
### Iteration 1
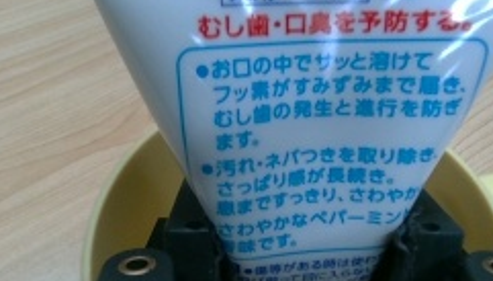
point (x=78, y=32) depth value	27.7 centimetres
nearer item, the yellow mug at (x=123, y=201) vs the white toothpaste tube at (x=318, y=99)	the white toothpaste tube
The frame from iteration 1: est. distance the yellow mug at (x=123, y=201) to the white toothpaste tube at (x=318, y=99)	4.6 centimetres
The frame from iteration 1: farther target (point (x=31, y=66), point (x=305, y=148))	point (x=31, y=66)

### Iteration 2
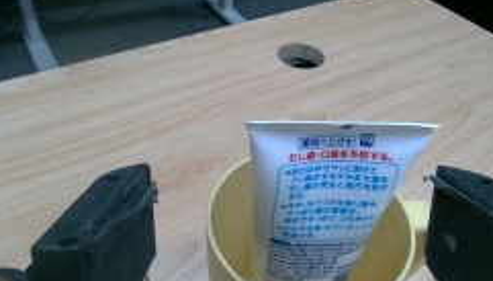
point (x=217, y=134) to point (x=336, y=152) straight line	22.7 centimetres
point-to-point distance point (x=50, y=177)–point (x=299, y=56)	27.2 centimetres
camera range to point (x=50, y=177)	31.8 centimetres

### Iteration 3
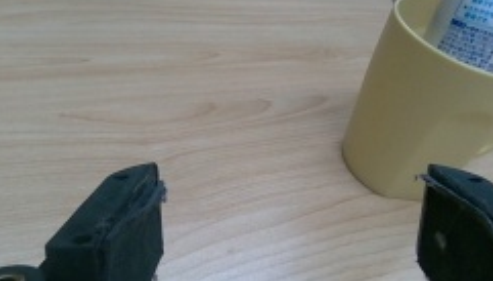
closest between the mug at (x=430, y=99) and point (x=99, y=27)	the mug at (x=430, y=99)
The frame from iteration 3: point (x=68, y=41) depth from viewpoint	32.5 centimetres
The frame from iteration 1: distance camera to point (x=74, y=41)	27.1 centimetres
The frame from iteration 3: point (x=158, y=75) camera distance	32.1 centimetres
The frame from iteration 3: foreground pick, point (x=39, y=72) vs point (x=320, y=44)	point (x=39, y=72)
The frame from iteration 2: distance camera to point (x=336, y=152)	14.8 centimetres
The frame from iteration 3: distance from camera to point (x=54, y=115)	26.8 centimetres
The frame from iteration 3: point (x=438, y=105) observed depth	22.6 centimetres
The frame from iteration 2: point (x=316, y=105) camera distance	40.7 centimetres
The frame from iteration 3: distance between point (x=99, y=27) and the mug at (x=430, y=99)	24.9 centimetres
